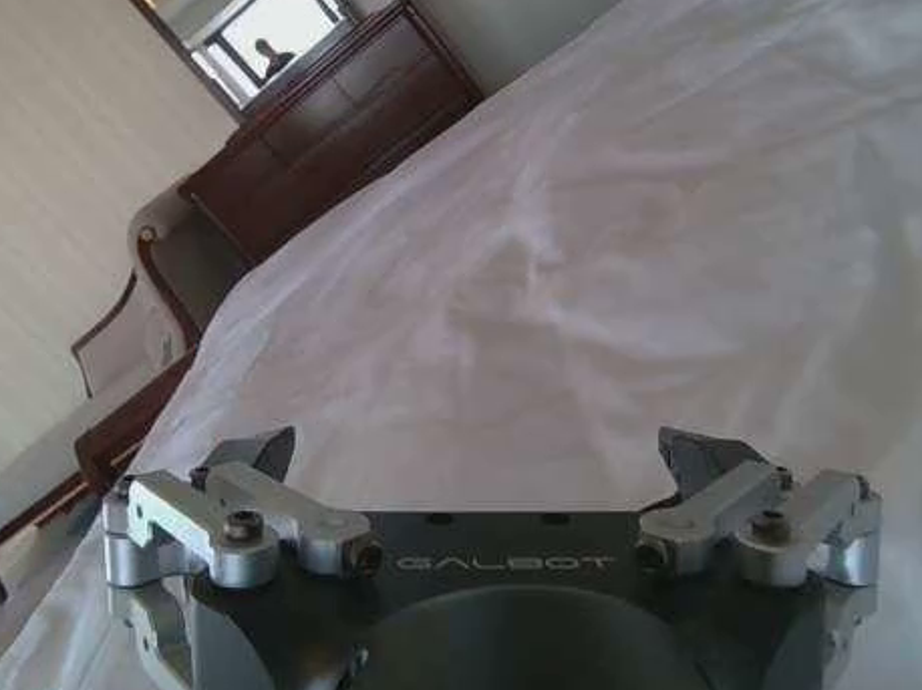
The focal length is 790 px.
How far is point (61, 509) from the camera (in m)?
4.05
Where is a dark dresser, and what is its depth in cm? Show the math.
Position in the image: (389, 87)
Endpoints: (215, 221), (444, 44)
Size in pixels = √((444 - 215)² + (221 - 44)²) = 289 px
Physical size ≈ 112.9 cm
Depth = focal length · physical size / size in pixels = 790 · 112.9 / 289 = 308.6 cm
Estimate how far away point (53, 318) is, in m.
3.81
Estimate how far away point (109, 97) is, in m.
3.43
